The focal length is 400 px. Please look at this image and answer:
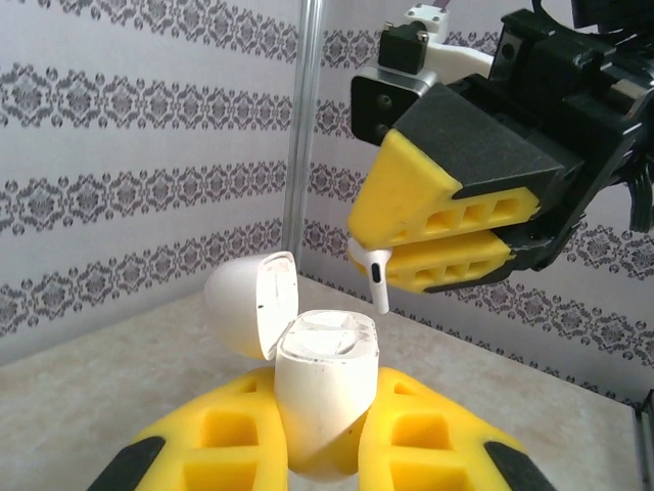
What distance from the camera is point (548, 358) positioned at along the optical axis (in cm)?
70.9

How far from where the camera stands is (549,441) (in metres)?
0.504

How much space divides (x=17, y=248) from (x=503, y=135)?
23.36 inches

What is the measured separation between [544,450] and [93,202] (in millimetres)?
688

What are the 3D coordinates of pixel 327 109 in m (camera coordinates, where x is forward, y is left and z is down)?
(0.858, -0.016, -0.296)

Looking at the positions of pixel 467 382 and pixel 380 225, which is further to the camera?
pixel 467 382

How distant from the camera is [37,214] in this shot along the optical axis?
523mm

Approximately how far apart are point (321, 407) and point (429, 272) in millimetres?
111

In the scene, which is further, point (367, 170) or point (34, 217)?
point (367, 170)

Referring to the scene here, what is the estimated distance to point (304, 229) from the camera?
0.968m

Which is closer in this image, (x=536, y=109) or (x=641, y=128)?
(x=641, y=128)

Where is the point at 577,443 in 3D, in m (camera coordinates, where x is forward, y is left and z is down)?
(0.506, -0.328, 0.248)

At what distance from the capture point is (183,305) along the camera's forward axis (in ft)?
2.372

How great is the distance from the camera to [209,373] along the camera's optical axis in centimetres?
55.4

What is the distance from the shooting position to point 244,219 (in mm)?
849

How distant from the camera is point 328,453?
72 mm

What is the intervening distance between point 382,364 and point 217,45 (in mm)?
591
